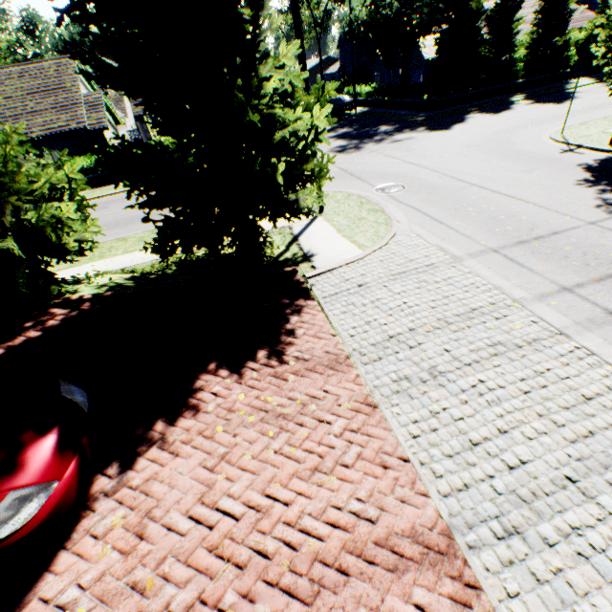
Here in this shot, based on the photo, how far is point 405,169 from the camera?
527 inches

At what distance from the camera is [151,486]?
357 cm

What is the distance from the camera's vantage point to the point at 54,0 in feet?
16.0

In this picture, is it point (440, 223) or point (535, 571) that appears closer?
point (535, 571)

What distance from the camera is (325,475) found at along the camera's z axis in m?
3.66

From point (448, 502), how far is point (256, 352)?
3.46 metres

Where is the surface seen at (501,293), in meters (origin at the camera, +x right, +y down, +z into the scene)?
(3.81, -0.25, 5.96)

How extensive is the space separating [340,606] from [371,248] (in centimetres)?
695

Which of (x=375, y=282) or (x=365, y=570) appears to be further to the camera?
(x=375, y=282)

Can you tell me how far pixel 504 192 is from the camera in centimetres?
981

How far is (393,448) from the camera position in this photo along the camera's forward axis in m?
3.94

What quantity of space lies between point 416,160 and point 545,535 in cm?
1478

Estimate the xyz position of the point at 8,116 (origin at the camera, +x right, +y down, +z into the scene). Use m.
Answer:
(-20.82, -13.27, 21.39)

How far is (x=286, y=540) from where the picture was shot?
3.13 meters

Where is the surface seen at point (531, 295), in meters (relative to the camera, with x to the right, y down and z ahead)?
(4.26, -0.21, 5.79)

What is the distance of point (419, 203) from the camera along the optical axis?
10203 millimetres

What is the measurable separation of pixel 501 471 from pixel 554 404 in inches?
50.1

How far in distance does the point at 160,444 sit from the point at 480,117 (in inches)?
997

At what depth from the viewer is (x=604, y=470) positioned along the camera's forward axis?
333 centimetres

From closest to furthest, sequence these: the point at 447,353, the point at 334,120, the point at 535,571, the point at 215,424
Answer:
the point at 535,571
the point at 215,424
the point at 447,353
the point at 334,120

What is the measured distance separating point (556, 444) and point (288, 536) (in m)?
3.27

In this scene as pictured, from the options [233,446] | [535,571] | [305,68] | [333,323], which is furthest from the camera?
[305,68]

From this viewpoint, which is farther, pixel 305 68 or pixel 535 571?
pixel 305 68
